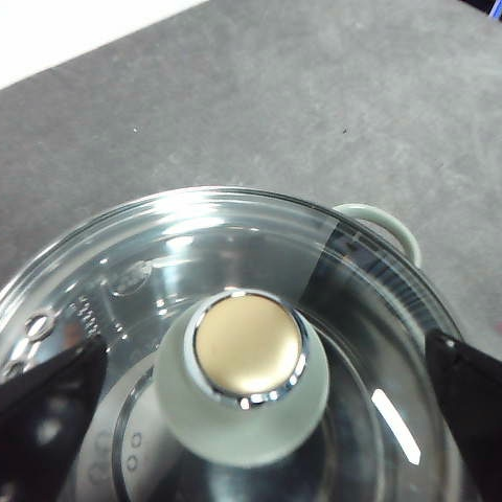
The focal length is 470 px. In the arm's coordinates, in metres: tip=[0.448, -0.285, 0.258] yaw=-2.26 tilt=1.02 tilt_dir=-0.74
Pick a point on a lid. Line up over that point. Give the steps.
Lid: pixel (227, 345)
Spot straight below the gripper: (258, 401)
Error right in the picture: about -0.012 m
Error up in the picture: about 0.020 m
Picture right, in the arm's axes = (cos(yaw), sin(yaw)) = (cos(-2.26), sin(-2.26)) = (-0.636, -0.772)
Picture up, in the arm's axes = (-sin(yaw), cos(yaw)) = (0.772, -0.636)
Move = error right * picture right + error up * picture up = -0.012 * (-0.636, -0.772) + 0.020 * (0.772, -0.636) = (0.023, -0.003) m
New position = tip + move = (0.448, -0.285) + (0.023, -0.003) = (0.471, -0.288) m
Distance to move = sqrt(0.023^2 + (-0.003)^2) = 0.023 m
Lined up already (within 0.02 m)? 0.023 >= 0.02, so no
